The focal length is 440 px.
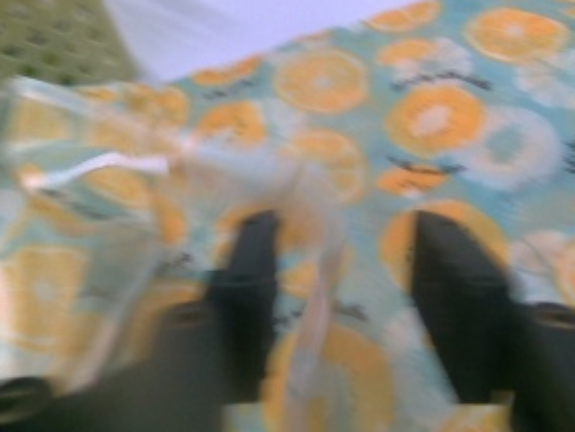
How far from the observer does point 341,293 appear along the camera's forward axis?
16.5cm

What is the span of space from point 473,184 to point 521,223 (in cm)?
2.6

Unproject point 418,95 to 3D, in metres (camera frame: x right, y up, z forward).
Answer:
(0.067, 0.061, 0.220)

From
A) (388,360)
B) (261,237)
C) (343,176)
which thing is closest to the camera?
(261,237)

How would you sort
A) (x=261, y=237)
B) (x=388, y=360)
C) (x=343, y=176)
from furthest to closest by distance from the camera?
(x=343, y=176)
(x=388, y=360)
(x=261, y=237)

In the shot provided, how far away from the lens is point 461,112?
20.8 cm

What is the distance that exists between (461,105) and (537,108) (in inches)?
1.33

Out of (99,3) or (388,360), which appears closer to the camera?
(388,360)

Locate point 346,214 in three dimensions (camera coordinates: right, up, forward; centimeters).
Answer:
(2.5, 0.0, 18.8)

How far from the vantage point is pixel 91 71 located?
28.1 centimetres

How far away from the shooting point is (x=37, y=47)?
254 millimetres

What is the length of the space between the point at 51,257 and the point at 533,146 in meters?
0.223

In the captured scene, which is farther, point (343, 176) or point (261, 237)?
point (343, 176)

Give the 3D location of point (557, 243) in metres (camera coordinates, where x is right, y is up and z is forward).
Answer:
(0.101, -0.010, 0.158)

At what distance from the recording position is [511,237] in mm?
165

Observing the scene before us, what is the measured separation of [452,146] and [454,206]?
0.112ft

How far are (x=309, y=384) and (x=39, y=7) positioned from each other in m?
0.243

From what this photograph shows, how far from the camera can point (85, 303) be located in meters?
0.193

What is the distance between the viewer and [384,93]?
226mm

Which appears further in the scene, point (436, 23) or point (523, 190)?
point (436, 23)

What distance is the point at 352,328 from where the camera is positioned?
0.154m

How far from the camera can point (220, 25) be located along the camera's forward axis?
321 millimetres

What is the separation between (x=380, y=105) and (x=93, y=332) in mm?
169
